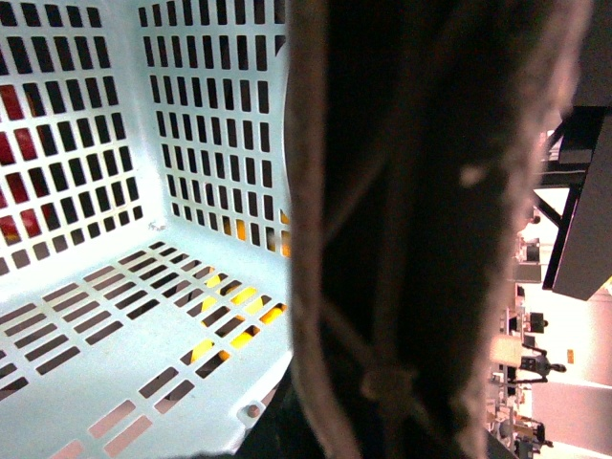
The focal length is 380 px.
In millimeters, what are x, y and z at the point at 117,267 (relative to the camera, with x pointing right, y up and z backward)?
(-153, -26, -308)

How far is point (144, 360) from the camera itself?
0.773 feet

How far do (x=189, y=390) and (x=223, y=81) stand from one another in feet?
0.657

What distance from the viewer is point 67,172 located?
0.274 metres

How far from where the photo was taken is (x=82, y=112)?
0.890ft

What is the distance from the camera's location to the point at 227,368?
0.231m

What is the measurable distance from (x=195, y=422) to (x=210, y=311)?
80 millimetres

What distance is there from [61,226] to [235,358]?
6.62 inches

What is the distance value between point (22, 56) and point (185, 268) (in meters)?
0.184

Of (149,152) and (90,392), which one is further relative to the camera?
(149,152)

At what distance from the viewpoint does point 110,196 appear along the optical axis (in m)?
0.309

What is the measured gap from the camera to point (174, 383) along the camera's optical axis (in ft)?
0.723

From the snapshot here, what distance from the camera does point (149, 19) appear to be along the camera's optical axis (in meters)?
0.267

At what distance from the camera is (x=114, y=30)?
0.271 meters

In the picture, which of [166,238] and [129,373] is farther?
[166,238]

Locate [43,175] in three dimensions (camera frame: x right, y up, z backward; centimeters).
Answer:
(-18.0, 4.1, -25.9)
